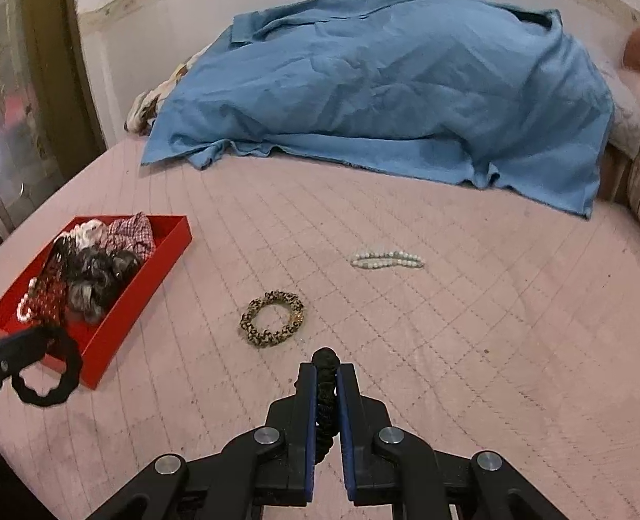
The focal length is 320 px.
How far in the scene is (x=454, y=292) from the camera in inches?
12.34

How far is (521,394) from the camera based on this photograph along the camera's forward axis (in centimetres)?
21.4

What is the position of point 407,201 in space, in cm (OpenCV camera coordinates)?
(12.7, -8.7, 45.1)

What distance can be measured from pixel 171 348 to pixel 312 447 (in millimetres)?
238

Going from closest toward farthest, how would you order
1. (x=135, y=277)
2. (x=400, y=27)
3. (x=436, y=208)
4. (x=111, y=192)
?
1. (x=135, y=277)
2. (x=436, y=208)
3. (x=400, y=27)
4. (x=111, y=192)

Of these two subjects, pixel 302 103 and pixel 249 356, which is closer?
pixel 249 356

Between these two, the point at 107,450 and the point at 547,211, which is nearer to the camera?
the point at 107,450

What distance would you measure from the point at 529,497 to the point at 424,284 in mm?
288

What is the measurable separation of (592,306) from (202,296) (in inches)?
17.92

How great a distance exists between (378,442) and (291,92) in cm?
60.6

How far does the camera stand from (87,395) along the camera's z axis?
216mm

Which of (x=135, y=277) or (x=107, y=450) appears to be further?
(x=135, y=277)

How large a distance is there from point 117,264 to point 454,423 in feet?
1.159

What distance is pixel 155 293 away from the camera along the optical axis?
0.323 m

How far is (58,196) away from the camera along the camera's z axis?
58.6 centimetres

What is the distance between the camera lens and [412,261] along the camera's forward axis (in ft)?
1.148

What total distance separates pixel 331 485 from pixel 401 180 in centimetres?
45.3

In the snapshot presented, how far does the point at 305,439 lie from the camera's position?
7.3 cm

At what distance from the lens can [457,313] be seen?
0.291m

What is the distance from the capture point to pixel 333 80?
519 millimetres

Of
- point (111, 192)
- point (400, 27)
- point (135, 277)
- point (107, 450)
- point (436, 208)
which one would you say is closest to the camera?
point (107, 450)

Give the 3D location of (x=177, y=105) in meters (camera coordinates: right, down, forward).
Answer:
(-0.329, -0.368, 0.630)

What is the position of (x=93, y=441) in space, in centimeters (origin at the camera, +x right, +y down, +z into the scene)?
(-19.2, 14.6, 18.3)
